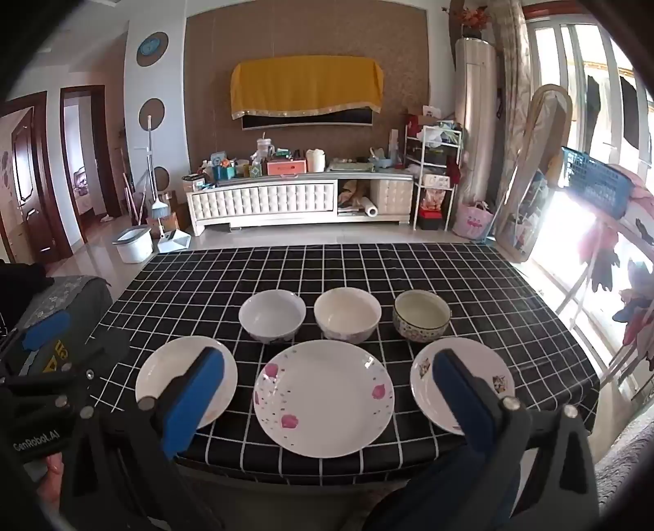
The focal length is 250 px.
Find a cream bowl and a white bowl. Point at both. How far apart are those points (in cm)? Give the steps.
Cream bowl: pixel (348, 314), depth ≈ 44.4 cm
White bowl: pixel (271, 314), depth ≈ 44.1 cm
Offset across the image ≈ 13.7 cm
Depth offset = 44.4 − 44.1 = 0.3 cm
Straight-line distance = √(offset across the image² + depth offset²) = √(13.7² + 0.3²) = 13.7 cm
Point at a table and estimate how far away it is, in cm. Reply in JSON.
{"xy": [510, 294], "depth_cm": 51.4}
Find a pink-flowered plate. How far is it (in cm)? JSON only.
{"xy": [322, 394], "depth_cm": 33.0}
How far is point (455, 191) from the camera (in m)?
1.722
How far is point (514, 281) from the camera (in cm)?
56.2
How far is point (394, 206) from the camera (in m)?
1.843
